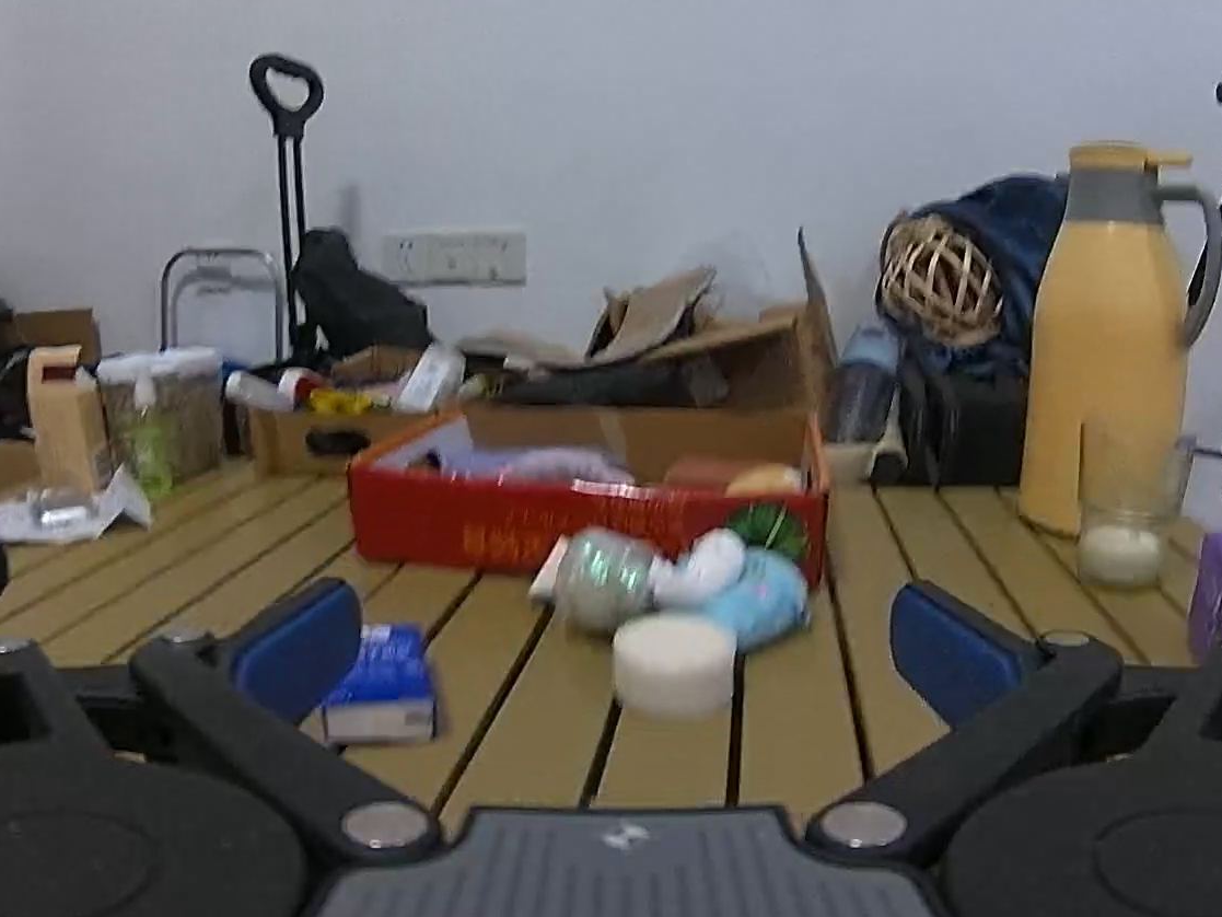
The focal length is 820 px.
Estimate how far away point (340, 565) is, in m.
0.552
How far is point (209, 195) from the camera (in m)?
1.385
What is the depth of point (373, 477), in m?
0.541
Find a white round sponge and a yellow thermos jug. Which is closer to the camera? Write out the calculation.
White round sponge: at (671, 659), depth: about 36.9 cm
Yellow thermos jug: at (1115, 328), depth: about 53.2 cm
Compare the depths: 36.9 < 53.2
Closer to the camera: white round sponge
